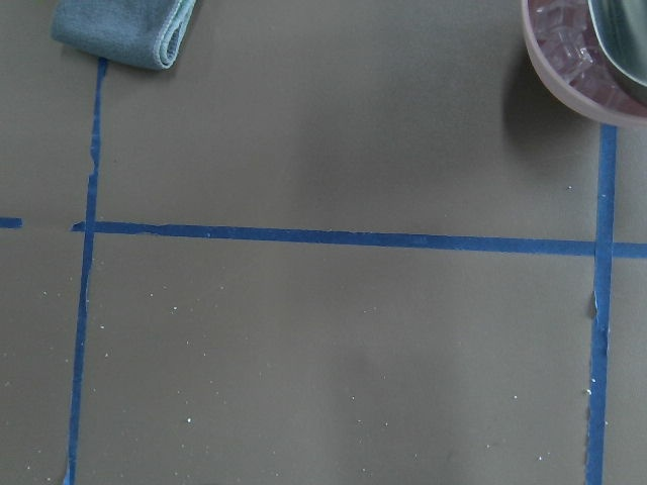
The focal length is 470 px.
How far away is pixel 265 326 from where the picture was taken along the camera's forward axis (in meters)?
0.365

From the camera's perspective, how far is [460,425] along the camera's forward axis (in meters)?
0.328

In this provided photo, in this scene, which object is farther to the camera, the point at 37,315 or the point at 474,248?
the point at 37,315

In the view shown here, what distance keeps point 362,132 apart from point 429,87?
0.191 feet

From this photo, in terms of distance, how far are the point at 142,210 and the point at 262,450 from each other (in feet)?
0.713

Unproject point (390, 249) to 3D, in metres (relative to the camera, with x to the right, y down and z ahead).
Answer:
(0.049, 0.006, 0.344)

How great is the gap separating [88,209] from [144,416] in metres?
0.183

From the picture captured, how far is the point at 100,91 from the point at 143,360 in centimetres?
23.5

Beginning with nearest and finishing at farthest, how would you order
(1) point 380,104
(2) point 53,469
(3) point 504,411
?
1. (3) point 504,411
2. (1) point 380,104
3. (2) point 53,469

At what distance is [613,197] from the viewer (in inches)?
12.26

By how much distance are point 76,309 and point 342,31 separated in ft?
1.053

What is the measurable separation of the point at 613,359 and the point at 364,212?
0.193 meters

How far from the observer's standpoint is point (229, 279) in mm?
373

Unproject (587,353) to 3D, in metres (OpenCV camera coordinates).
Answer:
(0.175, 0.075, 0.311)

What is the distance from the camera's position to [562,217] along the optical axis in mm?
318

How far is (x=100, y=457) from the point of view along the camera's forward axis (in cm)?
39.3

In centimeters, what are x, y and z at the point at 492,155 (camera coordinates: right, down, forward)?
(11.9, -6.1, 33.0)

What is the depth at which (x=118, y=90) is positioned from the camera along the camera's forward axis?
404 millimetres

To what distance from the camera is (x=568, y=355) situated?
314mm

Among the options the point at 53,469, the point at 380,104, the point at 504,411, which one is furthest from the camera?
the point at 53,469

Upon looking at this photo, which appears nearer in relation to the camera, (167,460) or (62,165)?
(167,460)

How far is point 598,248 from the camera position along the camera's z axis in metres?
0.312

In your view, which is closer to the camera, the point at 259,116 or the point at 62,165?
the point at 259,116
